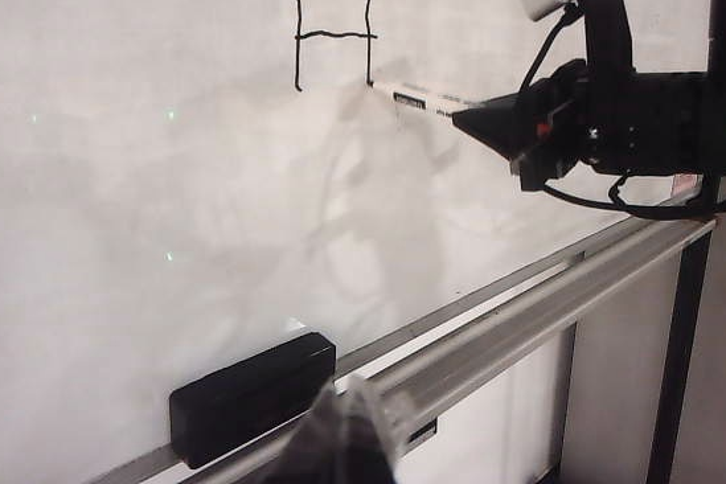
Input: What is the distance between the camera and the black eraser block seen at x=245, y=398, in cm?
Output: about 42.1 centimeters
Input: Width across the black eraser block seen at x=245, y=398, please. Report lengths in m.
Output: about 0.054 meters
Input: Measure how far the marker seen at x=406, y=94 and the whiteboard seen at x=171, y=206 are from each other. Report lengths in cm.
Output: about 20.2 centimeters
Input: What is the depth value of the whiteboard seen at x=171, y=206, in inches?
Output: about 14.7 inches
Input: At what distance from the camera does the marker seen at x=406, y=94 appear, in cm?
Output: about 48.2 centimeters
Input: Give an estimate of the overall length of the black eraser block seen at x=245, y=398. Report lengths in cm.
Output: about 12.8 centimeters
